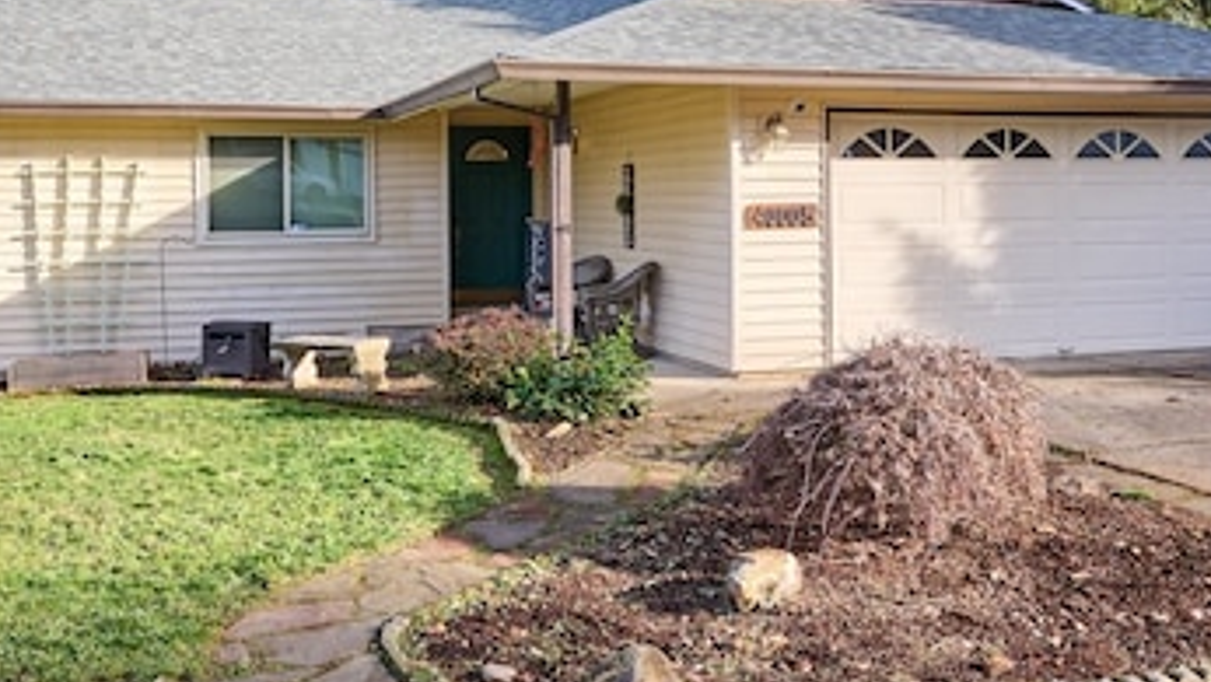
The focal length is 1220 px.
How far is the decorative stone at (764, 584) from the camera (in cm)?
426.4
